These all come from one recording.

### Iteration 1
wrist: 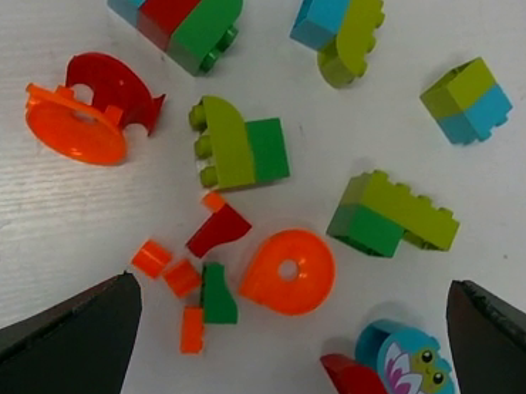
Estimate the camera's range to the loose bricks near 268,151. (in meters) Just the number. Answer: 0.29
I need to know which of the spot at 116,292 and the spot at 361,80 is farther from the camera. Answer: spot at 361,80
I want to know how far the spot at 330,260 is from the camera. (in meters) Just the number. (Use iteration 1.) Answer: 0.31

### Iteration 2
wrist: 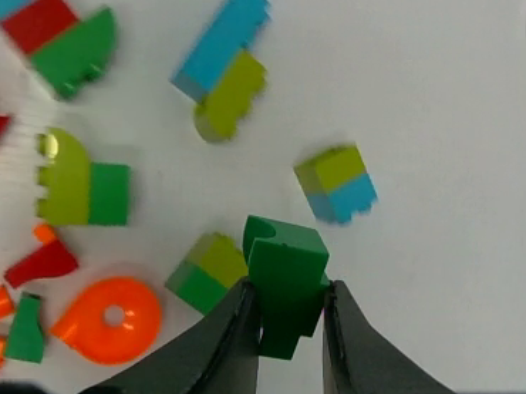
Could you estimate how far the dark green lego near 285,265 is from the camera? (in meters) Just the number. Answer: 0.13
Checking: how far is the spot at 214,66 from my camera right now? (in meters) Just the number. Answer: 0.31
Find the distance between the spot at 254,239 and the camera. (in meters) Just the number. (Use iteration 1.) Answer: 0.32
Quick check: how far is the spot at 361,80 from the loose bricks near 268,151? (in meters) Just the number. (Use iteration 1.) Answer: 0.09
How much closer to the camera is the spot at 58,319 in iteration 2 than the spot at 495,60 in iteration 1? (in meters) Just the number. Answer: 0.06
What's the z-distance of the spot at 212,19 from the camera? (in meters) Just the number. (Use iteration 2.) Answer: 0.34
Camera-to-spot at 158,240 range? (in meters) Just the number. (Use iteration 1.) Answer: 0.31
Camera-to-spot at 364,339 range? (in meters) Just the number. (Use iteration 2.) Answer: 0.10
